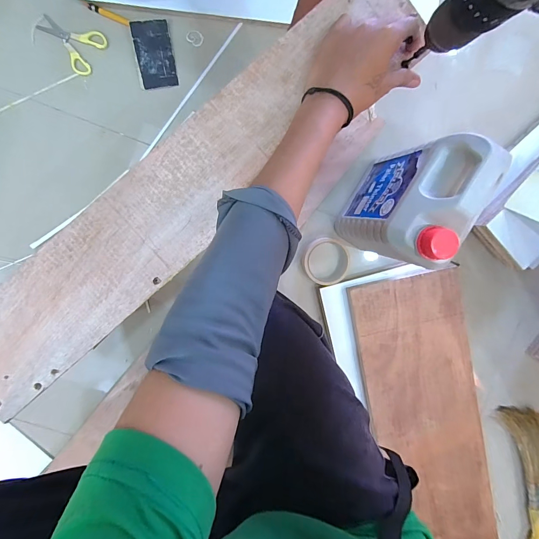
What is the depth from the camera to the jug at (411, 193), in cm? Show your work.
Edge pixels: (468, 133), (386, 257)
Actual size parallel to the image plane ≈ 24.2 cm
Size in the image = √((468 - 386)² + (257 - 133)²) = 149 px
Focal length ≈ 300 px
Depth = focal length · actual size / size in the image = 300 · 24.2 / 149 = 48.7 cm
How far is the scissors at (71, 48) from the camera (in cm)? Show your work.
Edge pixels: (43, 15), (102, 50)
Actual size parallel to the image plane ≈ 12.4 cm
Size in the image = √((102 - 43)² + (50 - 15)²) = 69 px
Depth = focal length · actual size / size in the image = 300 · 12.4 / 69 = 53.9 cm
